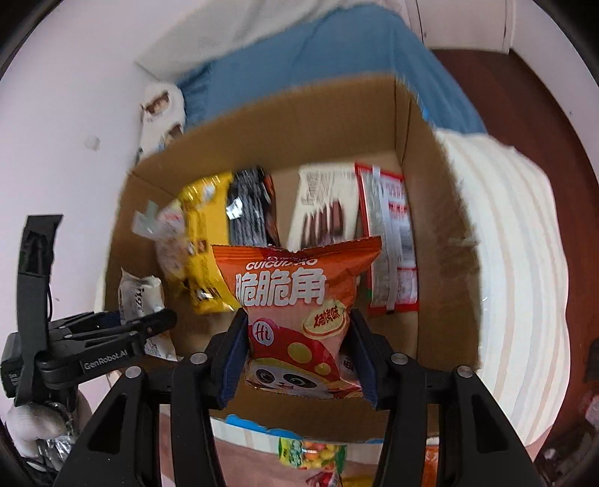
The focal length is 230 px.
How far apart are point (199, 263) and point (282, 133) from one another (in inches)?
6.30

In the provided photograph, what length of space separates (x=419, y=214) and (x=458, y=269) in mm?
80

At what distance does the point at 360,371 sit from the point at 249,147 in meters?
0.232

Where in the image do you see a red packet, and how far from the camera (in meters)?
(389,239), 0.190 meters

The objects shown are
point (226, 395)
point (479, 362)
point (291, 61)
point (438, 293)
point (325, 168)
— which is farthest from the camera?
point (291, 61)

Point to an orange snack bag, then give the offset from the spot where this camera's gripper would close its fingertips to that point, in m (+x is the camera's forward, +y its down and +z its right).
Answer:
(299, 295), offset (-0.034, -0.018, 0.000)

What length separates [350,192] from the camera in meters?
0.206

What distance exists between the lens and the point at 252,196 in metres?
0.239

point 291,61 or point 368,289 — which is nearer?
point 368,289

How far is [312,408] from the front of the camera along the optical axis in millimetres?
137

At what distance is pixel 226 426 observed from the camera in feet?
0.821

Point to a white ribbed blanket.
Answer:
(516,270)

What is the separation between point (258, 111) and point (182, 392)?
0.704ft

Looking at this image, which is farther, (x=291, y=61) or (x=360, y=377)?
(x=291, y=61)

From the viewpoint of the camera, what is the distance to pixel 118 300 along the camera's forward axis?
214 mm

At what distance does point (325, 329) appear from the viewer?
89 millimetres

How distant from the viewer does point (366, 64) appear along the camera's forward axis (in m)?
0.606

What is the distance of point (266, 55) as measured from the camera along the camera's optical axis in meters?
0.832

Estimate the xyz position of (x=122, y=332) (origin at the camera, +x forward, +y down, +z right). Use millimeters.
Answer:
(120, 56, -121)

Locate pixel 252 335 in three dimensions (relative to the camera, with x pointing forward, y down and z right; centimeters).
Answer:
(9.8, 3.8, -2.0)

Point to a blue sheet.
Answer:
[337, 49]
